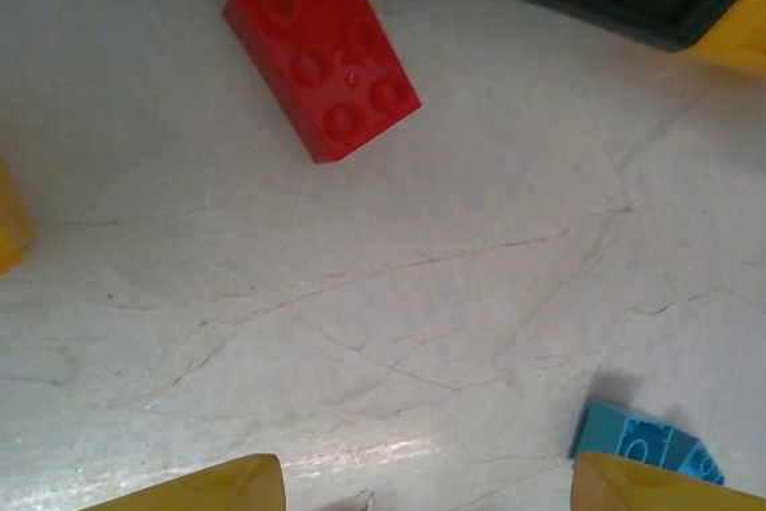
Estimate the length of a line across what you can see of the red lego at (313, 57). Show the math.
Physical size ~ 3.5 cm
Edge pixels: (269, 85), (377, 17)
Size in the image = sqrt((377 - 269)**2 + (85 - 17)**2) = 128 px
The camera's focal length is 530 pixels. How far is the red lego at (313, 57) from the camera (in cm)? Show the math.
Depth = focal length * physical size / size in the image = 530 * 3.5 / 128 = 14.5 cm
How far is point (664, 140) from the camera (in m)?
0.229
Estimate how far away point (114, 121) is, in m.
0.135
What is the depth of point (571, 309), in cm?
21.8
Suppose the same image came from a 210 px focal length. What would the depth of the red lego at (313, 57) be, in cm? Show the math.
Depth = focal length * physical size / size in the image = 210 * 3.5 / 128 = 5.7 cm
